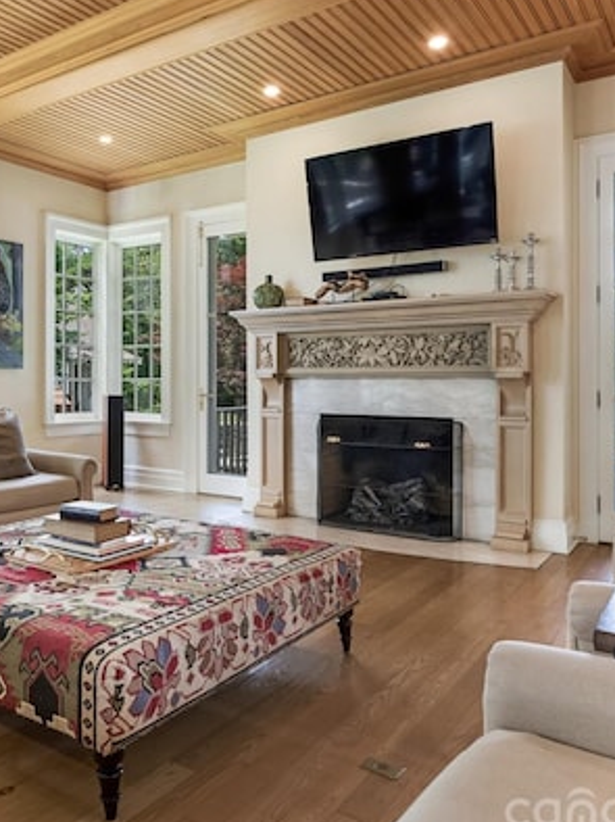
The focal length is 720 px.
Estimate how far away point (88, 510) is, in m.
2.662
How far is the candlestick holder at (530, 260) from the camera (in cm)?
455.5
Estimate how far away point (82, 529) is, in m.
2.625
